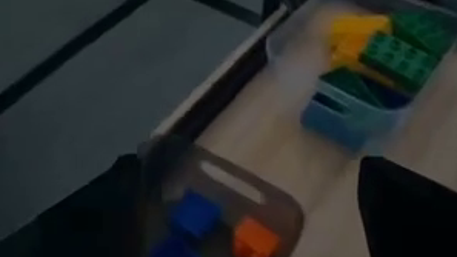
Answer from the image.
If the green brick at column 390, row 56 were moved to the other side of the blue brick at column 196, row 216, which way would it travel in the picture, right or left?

left

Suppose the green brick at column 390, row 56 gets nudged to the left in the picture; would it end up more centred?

yes

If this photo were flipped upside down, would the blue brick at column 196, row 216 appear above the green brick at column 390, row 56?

yes

